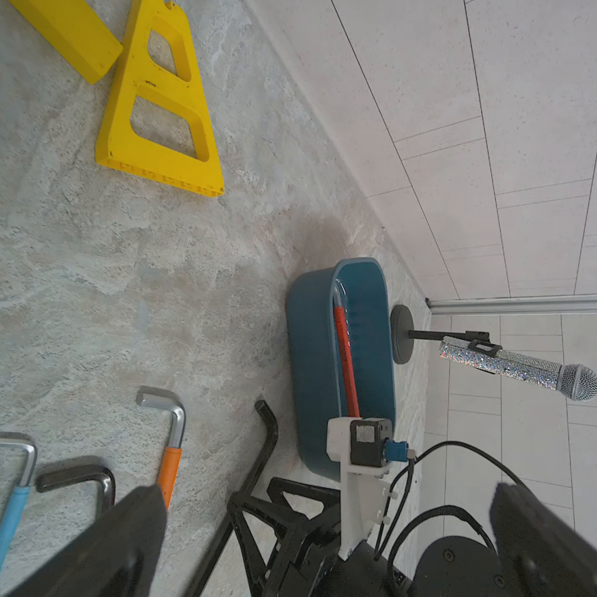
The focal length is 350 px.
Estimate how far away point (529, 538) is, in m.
0.075
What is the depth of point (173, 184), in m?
0.266
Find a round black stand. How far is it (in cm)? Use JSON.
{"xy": [403, 344], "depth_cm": 68.6}
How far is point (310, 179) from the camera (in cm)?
44.4
